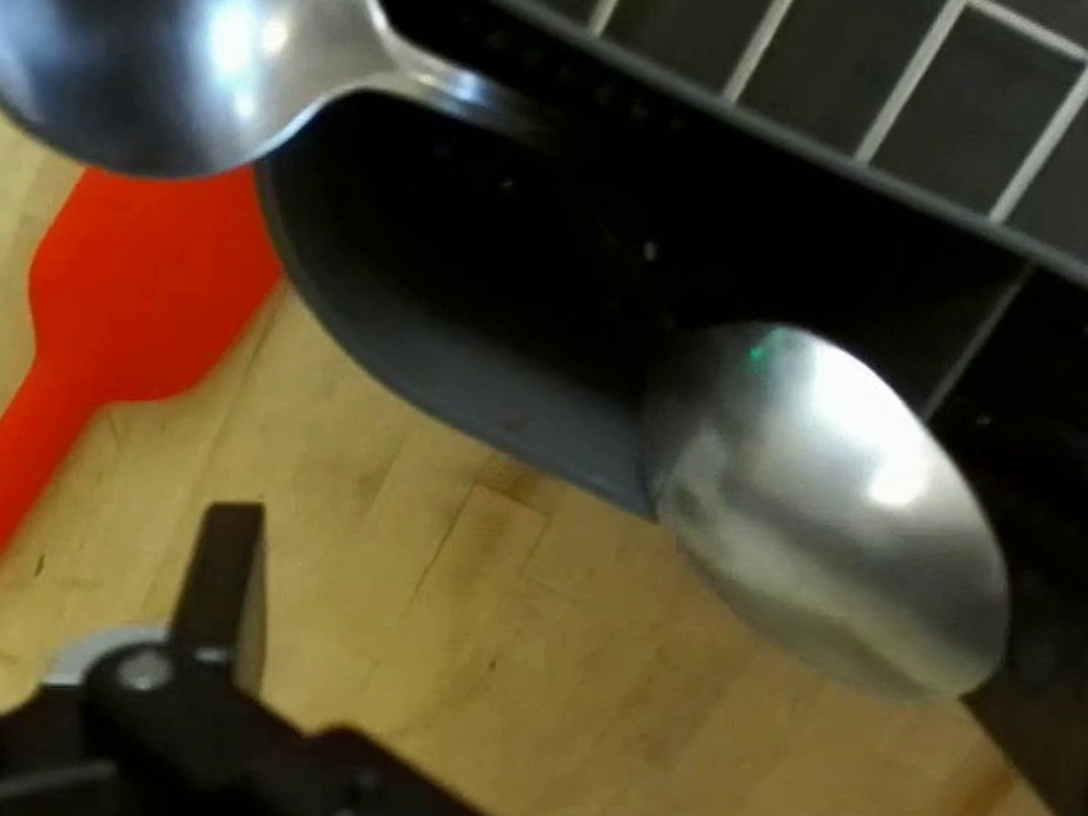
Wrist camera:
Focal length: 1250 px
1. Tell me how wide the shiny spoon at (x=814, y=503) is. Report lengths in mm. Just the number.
35
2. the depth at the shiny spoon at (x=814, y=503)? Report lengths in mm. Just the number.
157
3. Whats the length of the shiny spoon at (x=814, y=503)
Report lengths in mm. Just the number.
59
